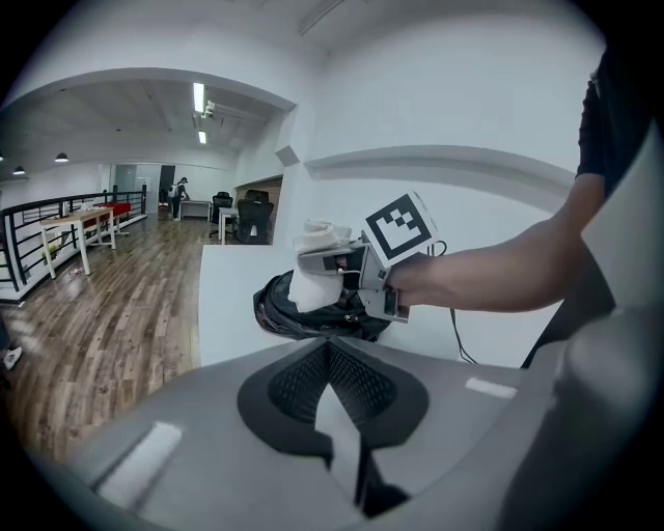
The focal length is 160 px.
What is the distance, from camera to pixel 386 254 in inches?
6.26

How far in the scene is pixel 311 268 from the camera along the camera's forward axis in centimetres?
23.2

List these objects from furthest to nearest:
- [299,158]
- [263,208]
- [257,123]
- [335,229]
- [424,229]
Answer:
[257,123] → [263,208] → [299,158] → [335,229] → [424,229]

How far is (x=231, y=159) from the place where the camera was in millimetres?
4370

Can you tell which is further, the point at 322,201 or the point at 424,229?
the point at 322,201

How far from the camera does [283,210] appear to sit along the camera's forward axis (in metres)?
1.74

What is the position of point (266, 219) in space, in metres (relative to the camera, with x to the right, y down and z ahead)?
(-0.924, -0.645, 2.214)

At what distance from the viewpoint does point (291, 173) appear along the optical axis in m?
1.60

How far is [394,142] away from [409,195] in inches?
36.16

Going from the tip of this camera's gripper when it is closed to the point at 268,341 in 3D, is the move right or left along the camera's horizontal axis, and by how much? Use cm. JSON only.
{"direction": "left", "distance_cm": 12.6}

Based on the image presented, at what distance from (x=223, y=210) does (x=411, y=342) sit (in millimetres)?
3198

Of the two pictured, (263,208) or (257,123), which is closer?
(263,208)

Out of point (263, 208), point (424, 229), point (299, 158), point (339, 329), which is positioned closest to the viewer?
point (424, 229)

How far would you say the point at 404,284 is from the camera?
0.570 ft

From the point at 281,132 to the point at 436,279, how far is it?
2121mm

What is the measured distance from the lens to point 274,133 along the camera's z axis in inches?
90.79

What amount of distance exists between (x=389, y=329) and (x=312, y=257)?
30.7cm

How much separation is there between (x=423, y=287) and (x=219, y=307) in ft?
1.38

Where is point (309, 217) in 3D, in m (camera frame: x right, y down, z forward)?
(-0.201, -0.498, 1.682)

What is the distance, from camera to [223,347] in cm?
24.0

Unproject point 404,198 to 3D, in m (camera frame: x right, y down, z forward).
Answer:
(0.078, -0.065, 0.145)

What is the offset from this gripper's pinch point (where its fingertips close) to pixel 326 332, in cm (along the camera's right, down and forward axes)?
(-1.1, 8.3, 17.8)

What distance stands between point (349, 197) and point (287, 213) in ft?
2.43

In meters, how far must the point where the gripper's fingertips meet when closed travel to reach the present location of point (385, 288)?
0.10

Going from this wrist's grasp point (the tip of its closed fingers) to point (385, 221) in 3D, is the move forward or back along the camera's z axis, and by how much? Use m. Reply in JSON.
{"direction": "forward", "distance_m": 0.045}

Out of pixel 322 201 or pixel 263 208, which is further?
pixel 263 208

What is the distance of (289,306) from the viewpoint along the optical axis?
1.093 ft
